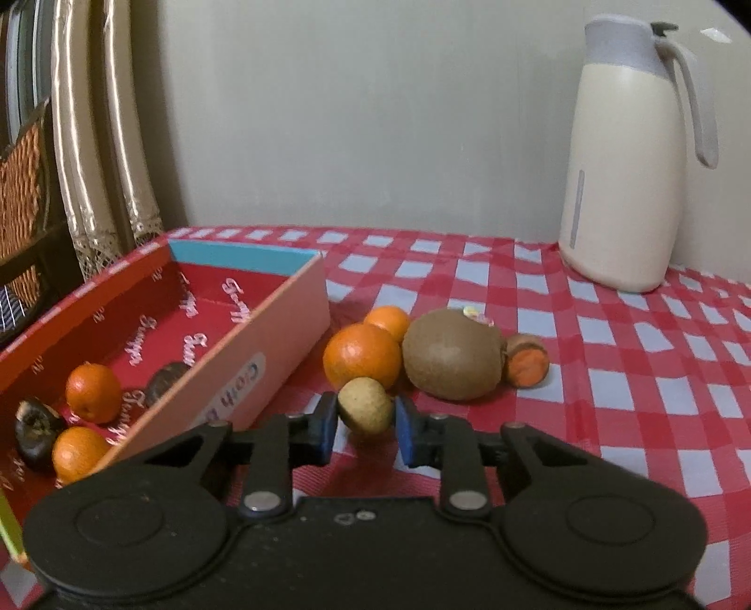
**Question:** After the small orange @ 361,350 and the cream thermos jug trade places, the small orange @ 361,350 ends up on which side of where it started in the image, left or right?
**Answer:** Right

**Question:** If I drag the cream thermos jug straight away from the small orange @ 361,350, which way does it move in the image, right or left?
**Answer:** Right

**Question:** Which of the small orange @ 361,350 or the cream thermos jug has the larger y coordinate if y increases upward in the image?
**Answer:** The cream thermos jug

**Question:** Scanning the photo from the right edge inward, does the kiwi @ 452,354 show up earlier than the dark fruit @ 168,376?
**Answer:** Yes

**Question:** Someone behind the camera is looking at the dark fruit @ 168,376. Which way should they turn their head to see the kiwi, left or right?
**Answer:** Right

